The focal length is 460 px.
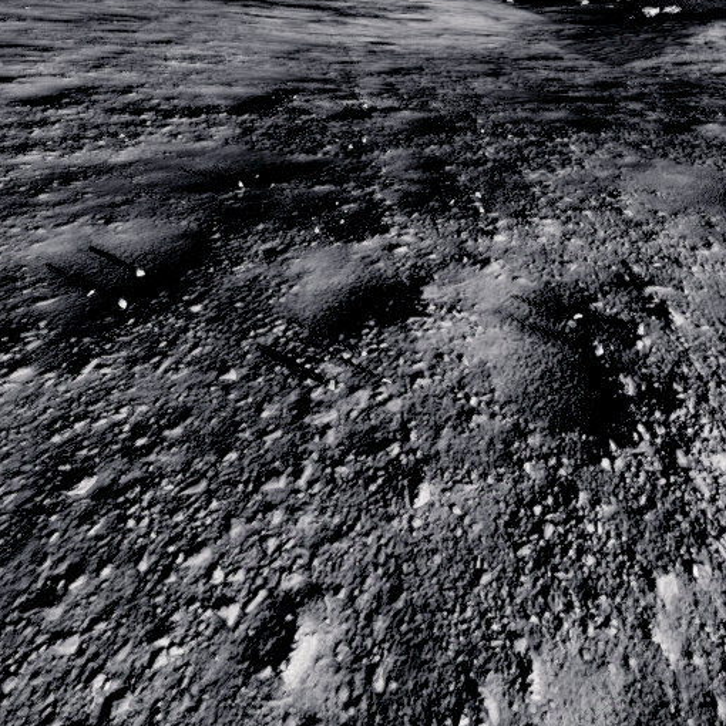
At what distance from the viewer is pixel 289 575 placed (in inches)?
52.3

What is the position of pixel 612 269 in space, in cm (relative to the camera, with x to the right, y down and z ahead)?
(147, -56, 265)

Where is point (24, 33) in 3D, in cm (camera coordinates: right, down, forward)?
(-532, -520, 681)

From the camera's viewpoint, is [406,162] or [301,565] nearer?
[301,565]

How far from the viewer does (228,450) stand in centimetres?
161

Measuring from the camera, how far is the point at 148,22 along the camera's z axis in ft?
29.5

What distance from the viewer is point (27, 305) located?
214 cm

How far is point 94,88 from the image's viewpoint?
5077 mm

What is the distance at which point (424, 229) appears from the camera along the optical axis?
2.85 metres

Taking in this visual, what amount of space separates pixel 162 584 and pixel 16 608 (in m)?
0.36

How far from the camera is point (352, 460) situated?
161 centimetres

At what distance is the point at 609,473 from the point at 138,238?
2.65 metres

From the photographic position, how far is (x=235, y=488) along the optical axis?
1508 millimetres

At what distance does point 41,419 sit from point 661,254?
340cm

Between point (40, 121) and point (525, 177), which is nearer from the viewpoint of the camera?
point (525, 177)

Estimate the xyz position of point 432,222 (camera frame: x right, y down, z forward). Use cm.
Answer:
(45, -92, 293)

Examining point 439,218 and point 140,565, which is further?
point 439,218

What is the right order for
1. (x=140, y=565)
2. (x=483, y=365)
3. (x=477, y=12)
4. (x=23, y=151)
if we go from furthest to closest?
(x=477, y=12)
(x=23, y=151)
(x=483, y=365)
(x=140, y=565)

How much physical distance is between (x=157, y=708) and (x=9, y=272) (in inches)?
87.5

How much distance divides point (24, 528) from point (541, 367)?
6.37 feet

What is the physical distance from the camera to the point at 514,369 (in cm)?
198

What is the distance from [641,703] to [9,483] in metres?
1.89

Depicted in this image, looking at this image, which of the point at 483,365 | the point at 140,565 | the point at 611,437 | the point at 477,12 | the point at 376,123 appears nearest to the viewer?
the point at 140,565
